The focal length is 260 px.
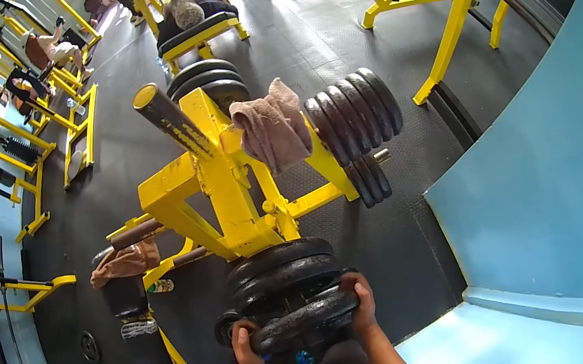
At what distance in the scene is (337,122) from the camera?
0.542 m

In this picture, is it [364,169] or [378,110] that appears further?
[364,169]

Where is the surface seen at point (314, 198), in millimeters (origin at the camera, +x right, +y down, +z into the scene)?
(99, 72, 1106)

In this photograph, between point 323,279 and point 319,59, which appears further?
point 319,59

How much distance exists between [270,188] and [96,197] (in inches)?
73.06

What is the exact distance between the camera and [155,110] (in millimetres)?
300

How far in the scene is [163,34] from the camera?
4.831ft

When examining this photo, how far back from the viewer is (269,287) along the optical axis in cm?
42.2

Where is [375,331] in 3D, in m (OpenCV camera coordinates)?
(0.169, 0.293, 0.423)

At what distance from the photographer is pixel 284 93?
484 mm

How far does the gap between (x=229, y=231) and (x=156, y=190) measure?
0.632 ft

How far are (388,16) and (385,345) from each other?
6.961ft

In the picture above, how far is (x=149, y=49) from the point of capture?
2.138m

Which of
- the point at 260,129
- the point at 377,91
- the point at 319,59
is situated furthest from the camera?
the point at 319,59

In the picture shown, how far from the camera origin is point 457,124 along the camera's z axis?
1338 mm

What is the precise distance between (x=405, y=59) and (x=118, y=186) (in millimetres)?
2593

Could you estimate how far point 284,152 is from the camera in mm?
467

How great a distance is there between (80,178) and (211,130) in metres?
2.327

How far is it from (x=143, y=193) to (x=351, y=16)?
2.191 m

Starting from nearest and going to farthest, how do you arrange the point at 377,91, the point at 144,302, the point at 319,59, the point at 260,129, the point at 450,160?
the point at 260,129, the point at 377,91, the point at 144,302, the point at 450,160, the point at 319,59

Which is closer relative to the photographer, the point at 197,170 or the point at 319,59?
the point at 197,170

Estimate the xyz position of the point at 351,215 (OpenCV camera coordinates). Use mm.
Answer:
(327, 181, 1372)

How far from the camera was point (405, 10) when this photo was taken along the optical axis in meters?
1.530
